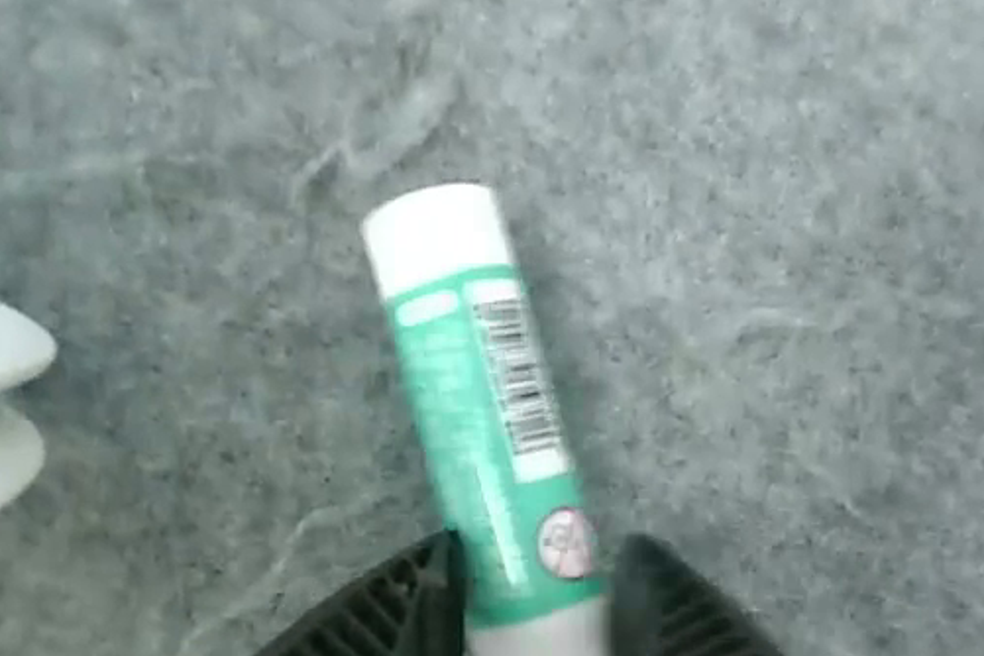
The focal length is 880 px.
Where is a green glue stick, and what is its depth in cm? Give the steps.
Pixel: (480, 440)
Edge pixels: (436, 501), (573, 465)
Size in the image = √((573 - 436)² + (501 - 465)²) = 142 px
Real size ≈ 2.0 cm
Distance = focal length · real size / size in the image = 880 · 2.0 / 142 = 12.4 cm
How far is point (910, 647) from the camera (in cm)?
14.1
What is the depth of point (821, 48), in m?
0.154
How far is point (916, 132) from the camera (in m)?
0.154
